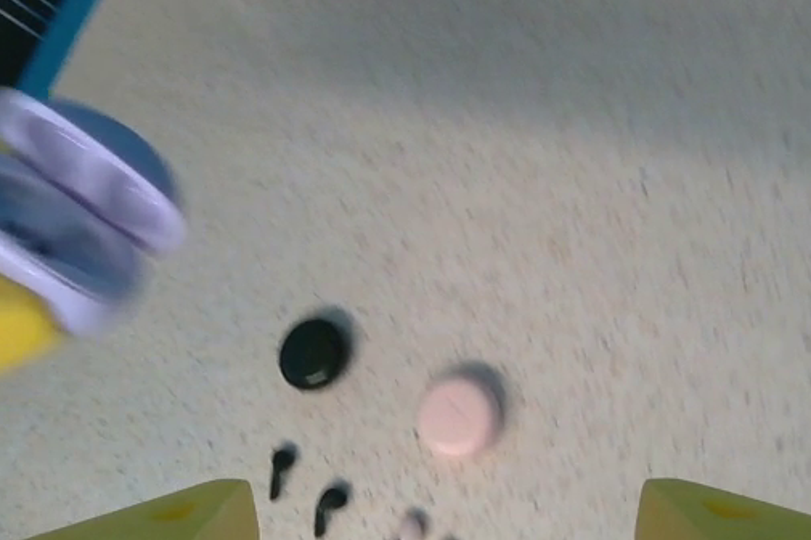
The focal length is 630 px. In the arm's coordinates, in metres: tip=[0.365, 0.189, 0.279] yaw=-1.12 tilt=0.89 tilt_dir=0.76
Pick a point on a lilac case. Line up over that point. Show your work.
Lilac case: at (57, 230)
Going straight down, the gripper lands at: (628, 517)
Gap right in the picture ≈ -0.094 m
Gap up in the picture ≈ 0.061 m
Picture right, in the arm's axes = (cos(yaw), sin(yaw)) = (cos(-1.12), sin(-1.12)) = (0.436, -0.900)
Picture up, in the arm's axes = (-sin(yaw), cos(yaw)) = (0.900, 0.436)
Move = gap right × picture right + gap up × picture up = -0.094 × (0.436, -0.900) + 0.061 × (0.900, 0.436) = (0.014, 0.111) m
Target = tip + move = (0.365, 0.189) + (0.014, 0.111) = (0.379, 0.300) m
Length of the move = √(0.014² + 0.111²) = 0.112 m
Already lined up (within 0.02 m)? 0.112 ≥ 0.02, so no
